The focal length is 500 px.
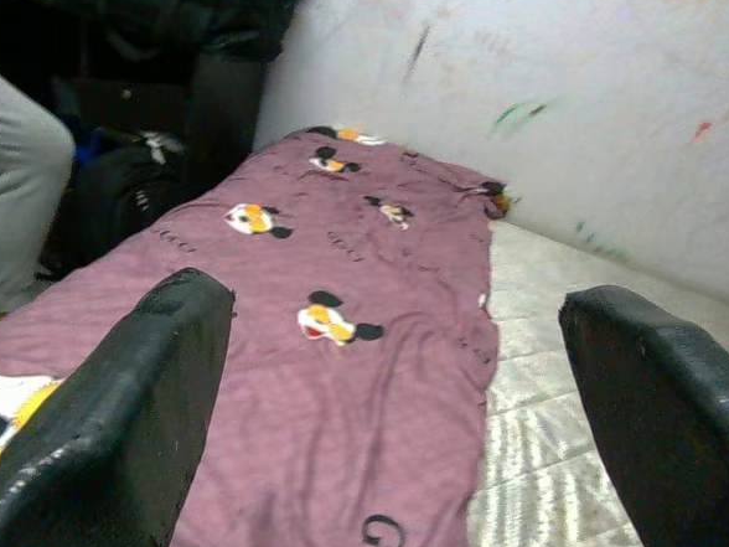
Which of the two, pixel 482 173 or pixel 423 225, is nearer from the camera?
pixel 423 225

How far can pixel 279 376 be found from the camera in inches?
24.89

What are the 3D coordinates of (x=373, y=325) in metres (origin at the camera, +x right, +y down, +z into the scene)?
(0.014, 0.081, 0.778)

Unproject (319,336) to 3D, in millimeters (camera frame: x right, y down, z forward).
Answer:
(-65, 91, 721)

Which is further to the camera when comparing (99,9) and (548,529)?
(99,9)

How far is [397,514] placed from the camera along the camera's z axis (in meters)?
0.504

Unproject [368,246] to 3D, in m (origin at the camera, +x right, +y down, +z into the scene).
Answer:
(0.008, -0.052, 0.987)

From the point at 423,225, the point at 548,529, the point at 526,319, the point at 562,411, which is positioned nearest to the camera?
the point at 548,529

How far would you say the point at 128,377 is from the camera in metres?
0.062

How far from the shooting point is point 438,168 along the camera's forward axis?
4.455ft

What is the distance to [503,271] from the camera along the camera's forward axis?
1.113 metres

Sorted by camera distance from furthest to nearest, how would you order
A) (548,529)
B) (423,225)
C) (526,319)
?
(423,225)
(526,319)
(548,529)

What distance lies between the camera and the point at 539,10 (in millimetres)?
1197

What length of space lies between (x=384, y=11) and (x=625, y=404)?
4.516 ft

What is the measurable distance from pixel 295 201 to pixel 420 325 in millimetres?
416

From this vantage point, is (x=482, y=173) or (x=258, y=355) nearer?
(x=258, y=355)

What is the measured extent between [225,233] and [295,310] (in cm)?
23.5

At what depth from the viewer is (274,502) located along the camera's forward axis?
45.0cm

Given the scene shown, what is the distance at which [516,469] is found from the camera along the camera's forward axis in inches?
24.85

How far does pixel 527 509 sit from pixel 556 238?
95.1 centimetres

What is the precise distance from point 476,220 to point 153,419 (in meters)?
1.241

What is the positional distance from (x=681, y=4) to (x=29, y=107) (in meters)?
1.345

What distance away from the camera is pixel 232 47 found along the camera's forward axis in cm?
105.5
